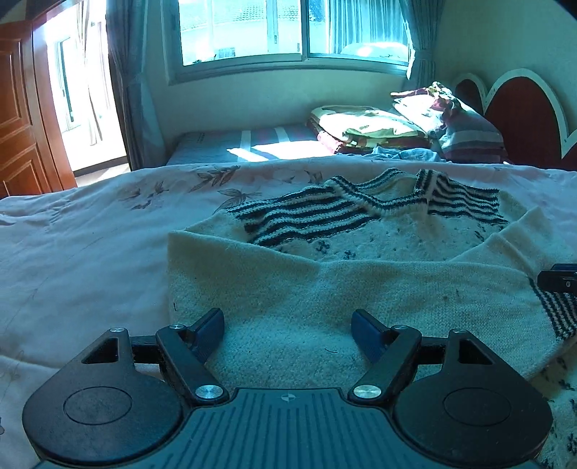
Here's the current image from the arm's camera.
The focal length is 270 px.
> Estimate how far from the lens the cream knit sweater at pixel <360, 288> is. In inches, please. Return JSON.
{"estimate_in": 6.7}
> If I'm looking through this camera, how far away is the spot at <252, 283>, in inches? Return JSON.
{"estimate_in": 6.8}
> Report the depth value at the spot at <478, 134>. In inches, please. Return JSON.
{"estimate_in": 39.7}
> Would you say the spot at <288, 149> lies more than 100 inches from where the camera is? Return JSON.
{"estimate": false}
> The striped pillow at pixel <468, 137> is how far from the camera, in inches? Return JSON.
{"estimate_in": 40.1}
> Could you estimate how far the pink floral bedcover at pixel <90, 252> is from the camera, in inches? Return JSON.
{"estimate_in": 8.8}
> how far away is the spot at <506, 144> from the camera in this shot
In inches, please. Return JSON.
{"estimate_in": 45.1}
